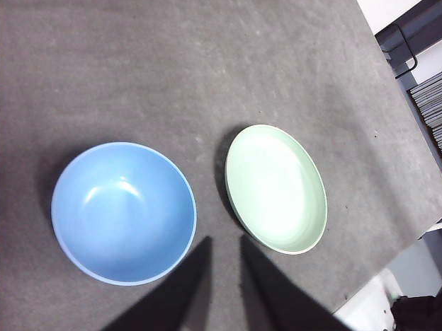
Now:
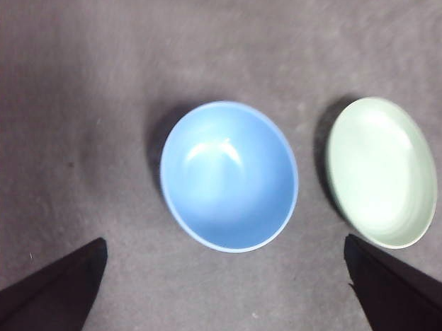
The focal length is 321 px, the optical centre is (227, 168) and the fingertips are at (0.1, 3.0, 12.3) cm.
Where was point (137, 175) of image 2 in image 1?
[32, 227]
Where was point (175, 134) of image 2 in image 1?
[64, 180]
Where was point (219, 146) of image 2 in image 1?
[117, 185]
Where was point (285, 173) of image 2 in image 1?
[183, 203]
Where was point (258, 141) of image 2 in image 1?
[155, 175]
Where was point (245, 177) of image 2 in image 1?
[146, 212]
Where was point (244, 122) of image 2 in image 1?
[139, 158]
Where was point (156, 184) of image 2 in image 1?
[52, 233]
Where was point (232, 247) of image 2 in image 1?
[138, 280]
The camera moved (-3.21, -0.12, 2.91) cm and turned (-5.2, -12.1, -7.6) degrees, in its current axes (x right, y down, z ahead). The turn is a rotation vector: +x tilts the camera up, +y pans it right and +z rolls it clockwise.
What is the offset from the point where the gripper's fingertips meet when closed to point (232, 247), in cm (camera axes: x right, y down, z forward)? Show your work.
In image 1: (138, 280)
Lens distortion: small
Corrected for the turn = (138, 280) rotated by (5.2, 12.1, 7.6) degrees = (198, 237)
Disparity in x = 198 - 232 = -34 px
Pixels from centre = 198 - 227 = -29 px
Depth = (focal length * move right - pixels from centre * move ahead) / disparity = (321 * (-3.21) - (-29) * 2.91) / (-34) = (-1030.41 - (-84.39)) / (-34) = -946.02 / (-34) = 27.8 cm
Right of the camera = (x - centre x) * depth / focal length = (232 - 227) * 27.8 / 321 = 0.4 cm
Down from the camera = (y - centre y) * depth / focal length = (247 - 168) * 27.8 / 321 = 6.8 cm
Offset = (right, down, depth) - fingertips = (0.4, 6.8, 27.8) - (0.1, 3.0, 12.3) = (0.3, 3.8, 15.5) cm
Between the fingers? no
